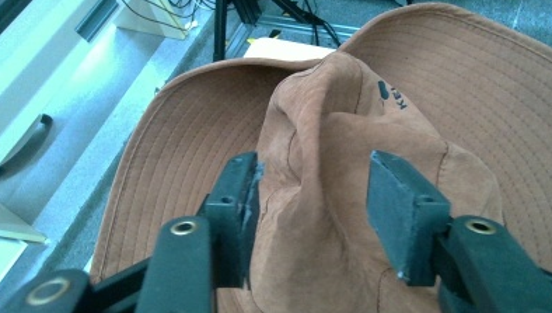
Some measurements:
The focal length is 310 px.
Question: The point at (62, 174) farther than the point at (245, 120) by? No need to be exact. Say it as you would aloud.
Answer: One hundred twenty-one centimetres.

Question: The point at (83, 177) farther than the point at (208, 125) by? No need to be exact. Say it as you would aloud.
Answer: One hundred seventeen centimetres.

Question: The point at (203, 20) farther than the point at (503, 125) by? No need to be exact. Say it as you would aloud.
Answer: One hundred forty-four centimetres.

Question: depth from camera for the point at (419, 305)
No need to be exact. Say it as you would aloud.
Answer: Fifteen centimetres.

